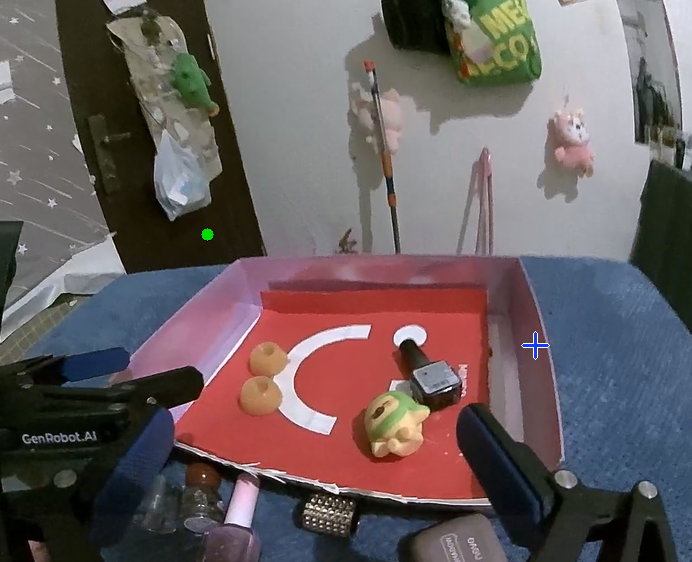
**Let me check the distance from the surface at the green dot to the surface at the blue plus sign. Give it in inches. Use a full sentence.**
distance from the surface at the green dot to the surface at the blue plus sign is roughly 50.8 inches

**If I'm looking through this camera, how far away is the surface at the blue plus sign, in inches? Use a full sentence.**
The surface at the blue plus sign has a depth from the camera of 8.6 inches.

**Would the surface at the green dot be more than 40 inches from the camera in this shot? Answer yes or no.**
yes

